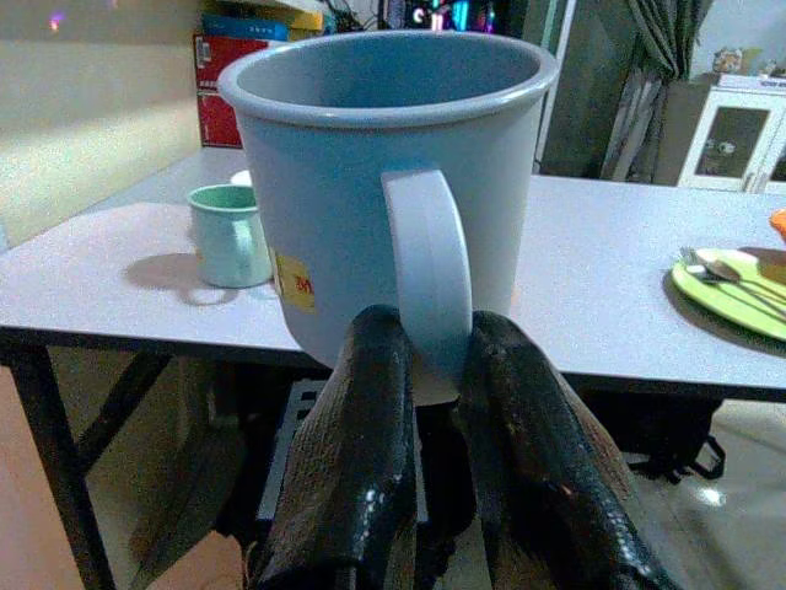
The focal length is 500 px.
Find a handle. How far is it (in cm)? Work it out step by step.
Location: (428, 275)
Edge pixels: (419, 169), (444, 379)
Size in the image = √((444 − 419)² + (379 − 169)²) = 211 px
Physical size ≈ 3.8 cm
Depth = focal length × physical size ÷ size in the image = 500 × 3.8 ÷ 211 = 9.0 cm
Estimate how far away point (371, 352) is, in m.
0.078
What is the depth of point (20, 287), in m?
0.447
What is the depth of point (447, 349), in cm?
8.8
